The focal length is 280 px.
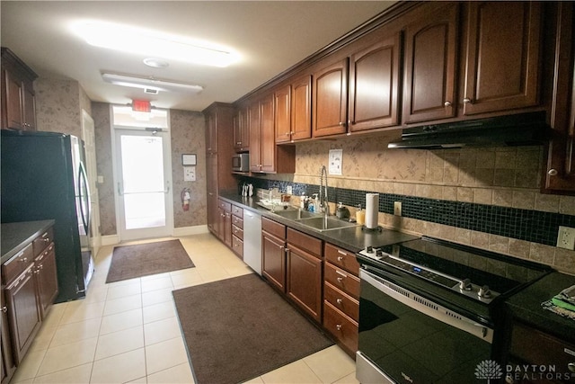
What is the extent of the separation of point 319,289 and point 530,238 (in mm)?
1425

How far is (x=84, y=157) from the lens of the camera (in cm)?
345

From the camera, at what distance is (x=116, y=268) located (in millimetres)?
3816

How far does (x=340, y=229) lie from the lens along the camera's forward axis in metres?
2.36

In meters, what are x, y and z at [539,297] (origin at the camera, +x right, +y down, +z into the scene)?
(1.09, 0.45, 1.20)

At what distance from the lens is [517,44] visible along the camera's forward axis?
1.29 m

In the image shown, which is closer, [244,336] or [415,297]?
[415,297]

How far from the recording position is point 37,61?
2764mm

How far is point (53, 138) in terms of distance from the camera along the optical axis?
8.80 feet

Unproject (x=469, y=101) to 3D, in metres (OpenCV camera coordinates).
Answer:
(0.97, -0.48, 1.47)

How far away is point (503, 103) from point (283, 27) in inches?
60.5

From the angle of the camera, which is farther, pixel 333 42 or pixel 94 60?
pixel 94 60

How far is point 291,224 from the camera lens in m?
2.63

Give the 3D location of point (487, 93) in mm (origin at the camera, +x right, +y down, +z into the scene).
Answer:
(1011, -495, 1401)

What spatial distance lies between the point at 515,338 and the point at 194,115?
5632 mm

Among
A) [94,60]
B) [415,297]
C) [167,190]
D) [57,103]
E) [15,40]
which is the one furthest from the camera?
[167,190]

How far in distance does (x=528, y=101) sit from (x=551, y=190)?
41 centimetres

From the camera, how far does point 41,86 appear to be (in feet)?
10.8

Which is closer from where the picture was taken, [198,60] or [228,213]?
[198,60]

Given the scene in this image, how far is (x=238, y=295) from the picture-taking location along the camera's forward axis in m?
3.04

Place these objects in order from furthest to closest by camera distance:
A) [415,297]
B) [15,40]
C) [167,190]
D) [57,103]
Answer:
[167,190], [57,103], [15,40], [415,297]

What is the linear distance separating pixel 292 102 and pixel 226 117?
211 centimetres

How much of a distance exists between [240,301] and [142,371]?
1.10m
